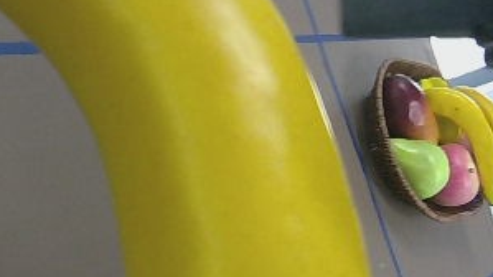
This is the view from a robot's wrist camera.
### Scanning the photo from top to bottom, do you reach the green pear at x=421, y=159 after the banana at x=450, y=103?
yes

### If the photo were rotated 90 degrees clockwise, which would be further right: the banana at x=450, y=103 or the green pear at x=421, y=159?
the banana

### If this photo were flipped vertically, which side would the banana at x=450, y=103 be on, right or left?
right

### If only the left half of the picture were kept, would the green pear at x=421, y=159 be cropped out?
yes

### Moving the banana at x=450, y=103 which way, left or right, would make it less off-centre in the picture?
left

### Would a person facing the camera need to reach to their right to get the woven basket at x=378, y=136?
no

